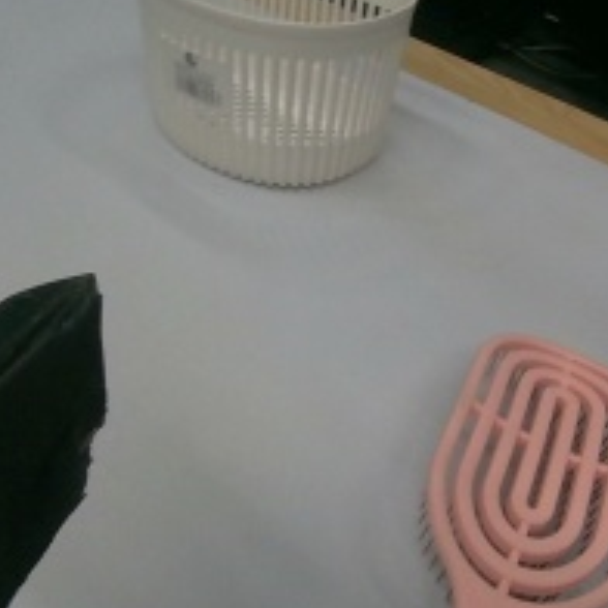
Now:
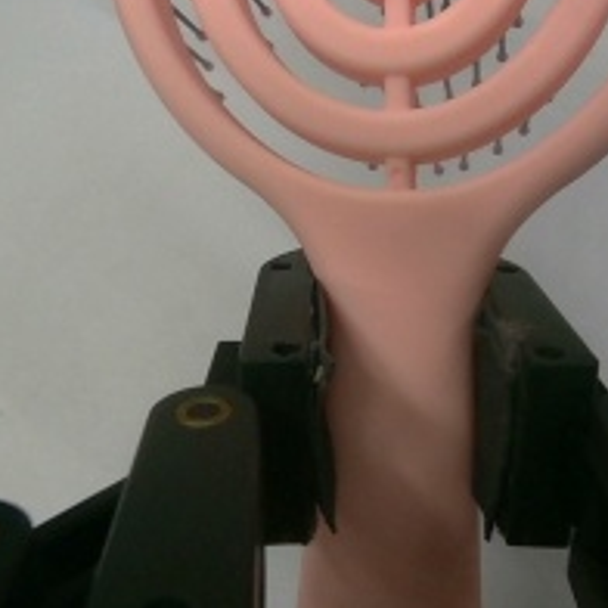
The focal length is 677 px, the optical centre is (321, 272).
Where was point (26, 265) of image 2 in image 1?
hidden
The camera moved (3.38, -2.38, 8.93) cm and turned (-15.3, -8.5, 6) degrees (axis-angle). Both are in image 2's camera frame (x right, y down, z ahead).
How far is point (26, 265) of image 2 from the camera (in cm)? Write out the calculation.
In image 1: hidden, so can't triangulate
Estimated depth ≈ 20.5 cm
